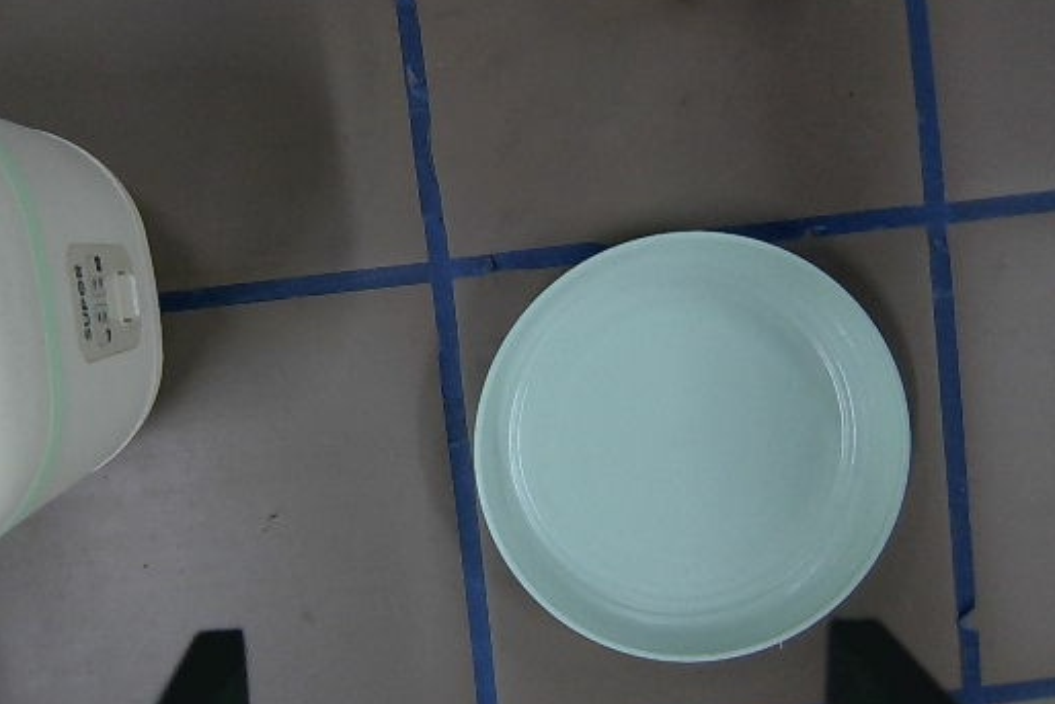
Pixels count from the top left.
The camera is separated from the green plate at (694, 438) by 45.5 centimetres.
The span of the green plate at (694, 438) from edge to edge is 20.2 centimetres.
